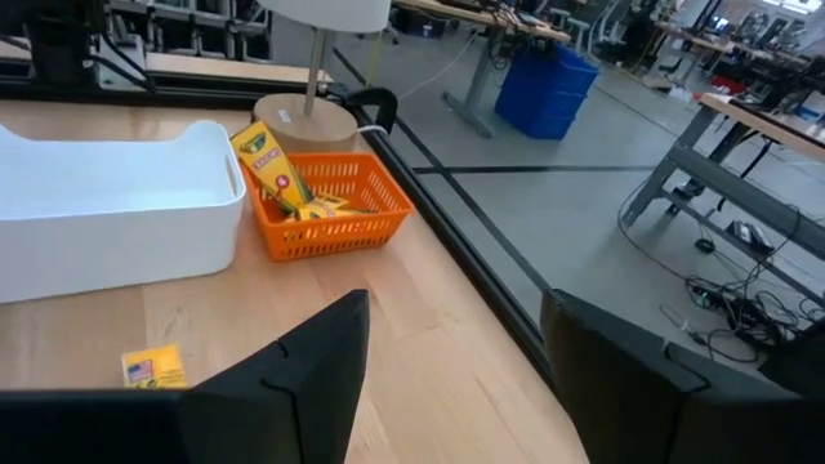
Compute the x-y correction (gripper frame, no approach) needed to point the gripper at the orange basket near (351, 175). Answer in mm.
Move 87 millimetres left and 55 millimetres down.
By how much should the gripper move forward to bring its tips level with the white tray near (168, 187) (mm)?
About 301 millimetres.
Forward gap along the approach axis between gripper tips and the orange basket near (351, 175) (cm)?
Around 39.1 centimetres forward.
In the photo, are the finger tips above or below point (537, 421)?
The finger tips appear above point (537, 421) in the photo.
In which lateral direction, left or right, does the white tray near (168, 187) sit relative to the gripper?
Left for the white tray near (168, 187).
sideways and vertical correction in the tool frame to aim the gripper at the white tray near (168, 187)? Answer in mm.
Shift 254 millimetres left and 46 millimetres down.
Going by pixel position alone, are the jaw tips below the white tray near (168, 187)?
Yes.
